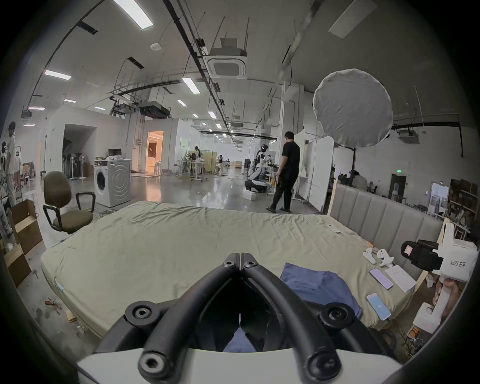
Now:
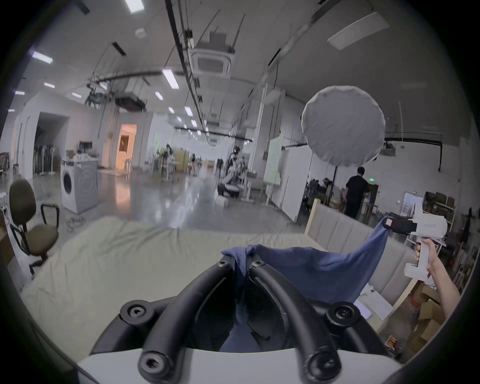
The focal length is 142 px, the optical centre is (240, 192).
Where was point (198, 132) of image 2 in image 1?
[224, 134]
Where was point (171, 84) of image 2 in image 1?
[192, 90]
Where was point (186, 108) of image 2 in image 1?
[209, 112]
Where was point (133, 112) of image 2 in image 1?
[158, 119]
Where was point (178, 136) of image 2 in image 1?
[205, 140]
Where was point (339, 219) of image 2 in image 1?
[357, 195]
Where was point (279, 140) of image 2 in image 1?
[302, 134]
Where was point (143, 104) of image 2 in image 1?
[168, 111]
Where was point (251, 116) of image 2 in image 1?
[274, 114]
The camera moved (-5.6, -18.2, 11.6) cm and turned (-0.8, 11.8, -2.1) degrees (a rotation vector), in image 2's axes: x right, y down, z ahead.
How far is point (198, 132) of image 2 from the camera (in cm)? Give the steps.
Match in image 1: (224, 134)
Lens distortion: too large to triangulate
Estimated depth ≈ 690.4 cm
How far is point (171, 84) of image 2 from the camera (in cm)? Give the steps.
Match in image 1: (192, 90)
Lens distortion: too large to triangulate
Estimated depth ≈ 343.9 cm
